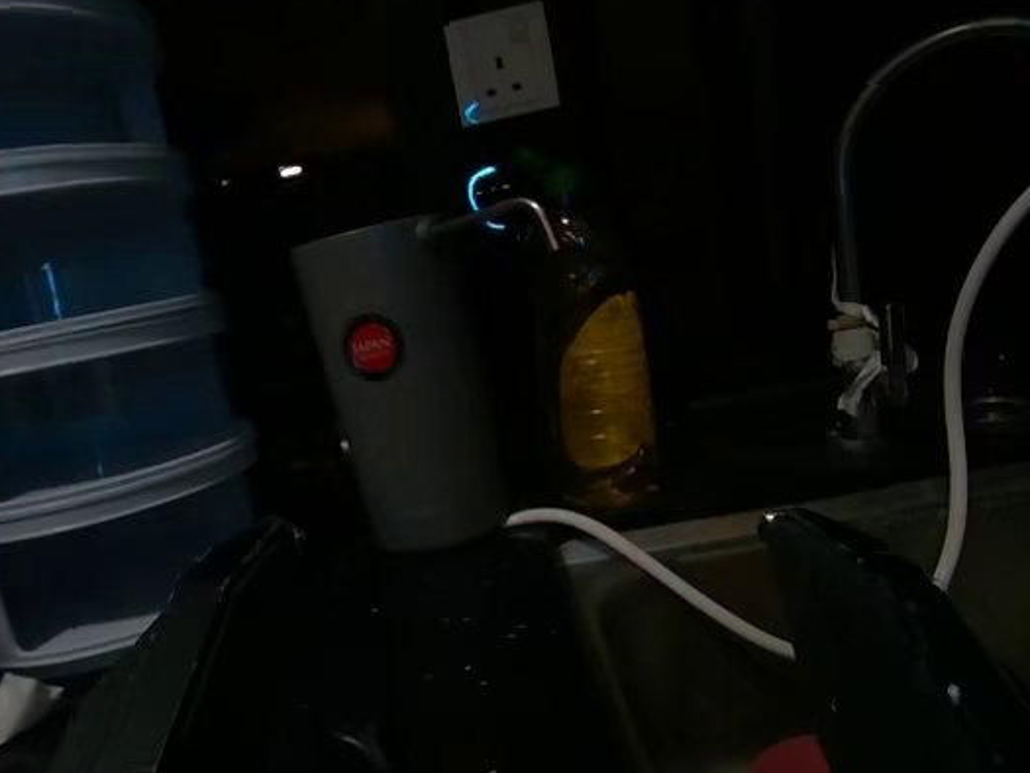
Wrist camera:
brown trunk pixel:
not in frame
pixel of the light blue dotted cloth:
not in view
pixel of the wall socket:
[505, 63]
